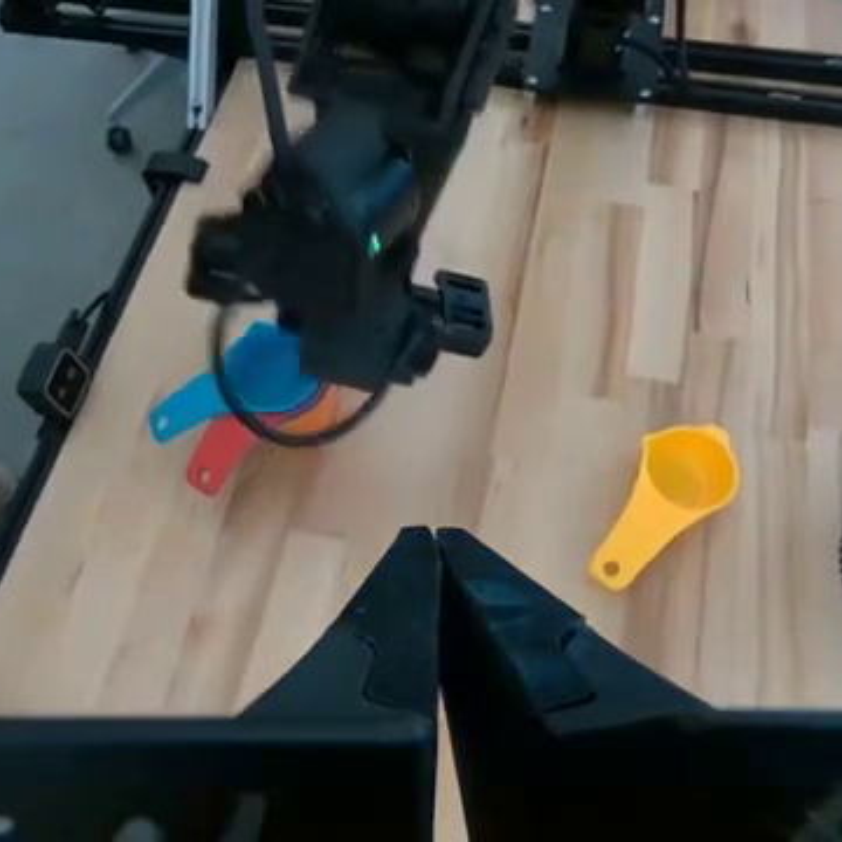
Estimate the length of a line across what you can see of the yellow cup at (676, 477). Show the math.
True size: about 11.7 cm
Edges: (605, 537), (728, 435)
Size in the image = sqrt((728 - 605)^2 + (537 - 435)^2) = 160 px
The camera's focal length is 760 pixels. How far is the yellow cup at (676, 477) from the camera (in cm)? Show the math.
Depth = focal length * true size / size in the image = 760 * 11.7 / 160 = 55.6 cm
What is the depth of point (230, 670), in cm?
52.4
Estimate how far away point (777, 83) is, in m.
0.730
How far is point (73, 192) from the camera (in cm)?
187.0
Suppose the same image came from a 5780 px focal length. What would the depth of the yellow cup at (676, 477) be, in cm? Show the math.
Depth = focal length * true size / size in the image = 5780 * 11.7 / 160 = 422.7 cm
